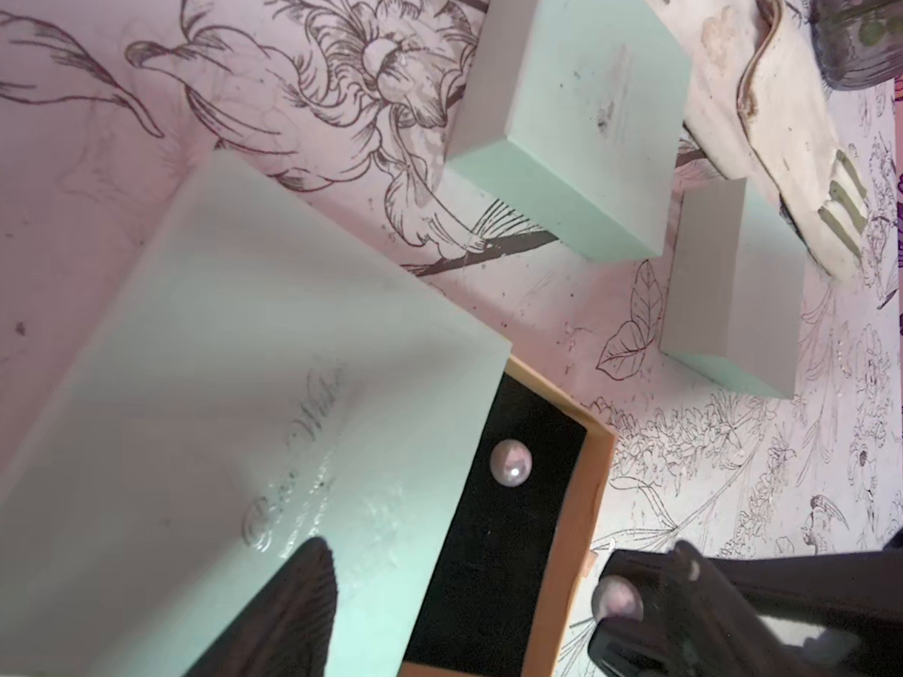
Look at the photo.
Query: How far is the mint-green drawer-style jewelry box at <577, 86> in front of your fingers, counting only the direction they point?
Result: Close to 12.5 cm.
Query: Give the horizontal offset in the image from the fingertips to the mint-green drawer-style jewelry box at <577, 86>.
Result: For the mint-green drawer-style jewelry box at <577, 86>: 2.7 cm to the right.
